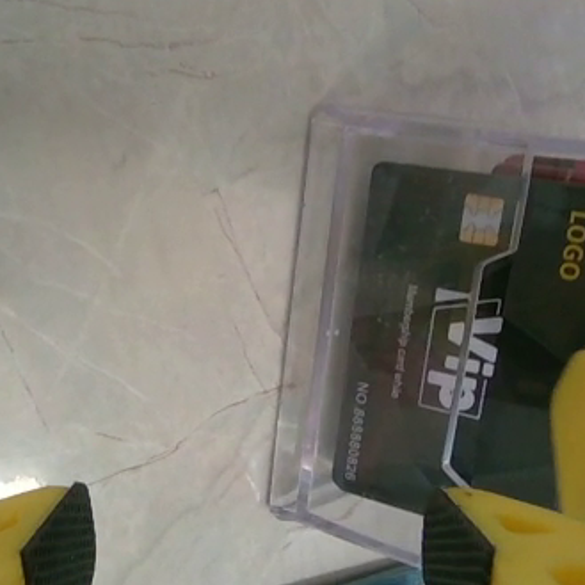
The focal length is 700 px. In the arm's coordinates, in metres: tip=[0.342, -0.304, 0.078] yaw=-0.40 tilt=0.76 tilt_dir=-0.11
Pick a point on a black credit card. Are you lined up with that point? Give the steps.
Black credit card: at (438, 223)
Going straight down, the gripper lands at: (54, 387)
Error right in the image ≈ 0.086 m
Error up in the image ≈ 0.023 m
Image right, in the arm's axes = (cos(yaw), sin(yaw)) = (cos(-0.40), sin(-0.40)) = (0.921, -0.389)
Image up, in the arm's axes = (-sin(yaw), cos(yaw)) = (0.389, 0.921)
Move = error right × image right + error up × image up = 0.086 × (0.921, -0.389) + 0.023 × (0.389, 0.921) = (0.088, -0.012) m
Goal = tip + move = (0.342, -0.304) + (0.088, -0.012) = (0.430, -0.316) m
Length of the move = √(0.088² + (-0.012)²) = 0.089 m
Lined up (within 0.02 m)? 0.089 ≥ 0.02, so no
